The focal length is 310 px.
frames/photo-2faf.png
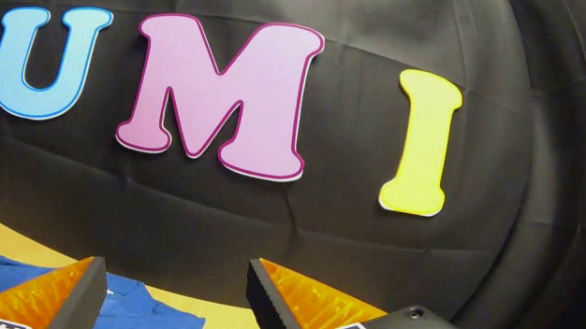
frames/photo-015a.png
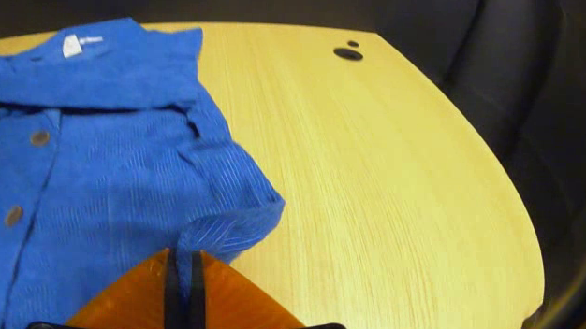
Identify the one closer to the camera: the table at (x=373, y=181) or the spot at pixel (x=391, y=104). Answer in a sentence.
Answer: In the comparison between the table at (x=373, y=181) and the spot at pixel (x=391, y=104), the closer to the camera is the table at (x=373, y=181).
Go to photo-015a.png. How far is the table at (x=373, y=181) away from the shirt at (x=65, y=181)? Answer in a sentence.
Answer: The segment joining the table at (x=373, y=181) and the shirt at (x=65, y=181) has a length of 28.1 cm.
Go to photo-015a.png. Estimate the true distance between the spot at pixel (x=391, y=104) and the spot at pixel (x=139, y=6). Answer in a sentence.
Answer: As the crow flies, the spot at pixel (x=391, y=104) to the spot at pixel (x=139, y=6) is 49.0 cm.
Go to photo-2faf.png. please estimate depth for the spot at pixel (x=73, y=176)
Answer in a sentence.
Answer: The distance from the camera to the spot at pixel (x=73, y=176) is 45.5 cm.
